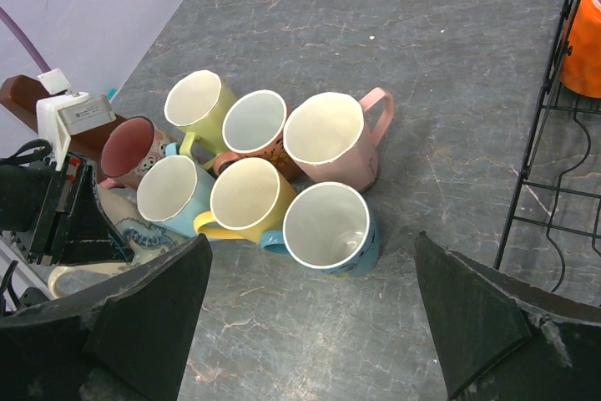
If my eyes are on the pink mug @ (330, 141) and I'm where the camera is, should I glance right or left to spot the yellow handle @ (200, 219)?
left
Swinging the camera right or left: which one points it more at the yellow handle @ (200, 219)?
left
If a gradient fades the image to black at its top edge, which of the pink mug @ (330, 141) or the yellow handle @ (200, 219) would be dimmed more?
the pink mug
